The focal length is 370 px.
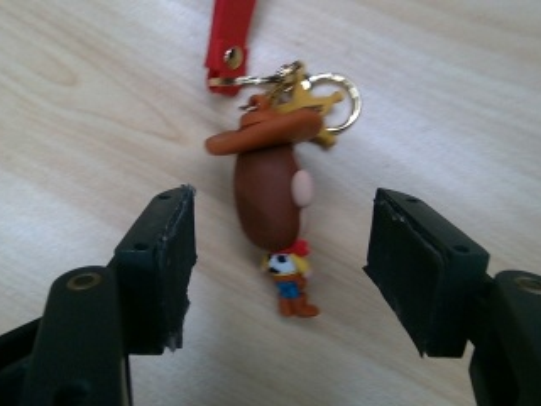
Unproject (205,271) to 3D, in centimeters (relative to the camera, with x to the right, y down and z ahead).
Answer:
(-2.5, 2.6, 13.8)

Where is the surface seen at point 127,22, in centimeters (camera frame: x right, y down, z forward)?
(-5.7, -7.2, 14.4)

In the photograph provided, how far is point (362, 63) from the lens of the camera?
0.147 m

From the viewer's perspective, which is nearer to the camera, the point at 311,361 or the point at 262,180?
the point at 262,180

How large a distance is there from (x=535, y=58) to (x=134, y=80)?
0.523ft

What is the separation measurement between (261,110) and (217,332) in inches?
3.22

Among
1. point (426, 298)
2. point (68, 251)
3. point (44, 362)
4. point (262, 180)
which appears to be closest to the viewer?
point (44, 362)

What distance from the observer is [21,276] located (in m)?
0.135

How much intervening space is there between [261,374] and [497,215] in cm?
10.9

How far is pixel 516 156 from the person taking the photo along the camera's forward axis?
14.7cm

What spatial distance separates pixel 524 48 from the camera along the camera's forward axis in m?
0.151

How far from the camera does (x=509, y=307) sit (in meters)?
0.064

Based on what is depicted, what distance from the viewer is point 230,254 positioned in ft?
0.455

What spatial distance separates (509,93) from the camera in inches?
5.86

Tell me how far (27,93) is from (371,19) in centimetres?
14.0

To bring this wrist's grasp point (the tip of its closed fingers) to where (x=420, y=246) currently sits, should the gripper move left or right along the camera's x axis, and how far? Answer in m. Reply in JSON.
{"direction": "right", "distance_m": 0.029}

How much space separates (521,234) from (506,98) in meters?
0.053

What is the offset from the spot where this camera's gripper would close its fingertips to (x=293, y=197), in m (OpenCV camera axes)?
(0.004, -0.008, 0.004)

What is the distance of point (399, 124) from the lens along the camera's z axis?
0.478ft

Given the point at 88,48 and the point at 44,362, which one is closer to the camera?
the point at 44,362

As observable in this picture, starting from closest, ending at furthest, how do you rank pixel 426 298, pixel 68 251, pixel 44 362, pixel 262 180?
pixel 44 362 → pixel 426 298 → pixel 262 180 → pixel 68 251

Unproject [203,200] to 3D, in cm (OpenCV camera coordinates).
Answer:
(-2.6, -0.1, 14.0)

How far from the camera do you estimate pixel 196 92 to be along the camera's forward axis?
143mm

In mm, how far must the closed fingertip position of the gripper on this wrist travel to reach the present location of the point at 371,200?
47

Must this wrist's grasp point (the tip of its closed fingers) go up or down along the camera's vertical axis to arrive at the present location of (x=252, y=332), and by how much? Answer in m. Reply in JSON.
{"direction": "down", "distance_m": 0.042}

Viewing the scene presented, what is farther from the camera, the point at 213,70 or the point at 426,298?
the point at 213,70

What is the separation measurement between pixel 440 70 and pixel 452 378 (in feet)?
0.388
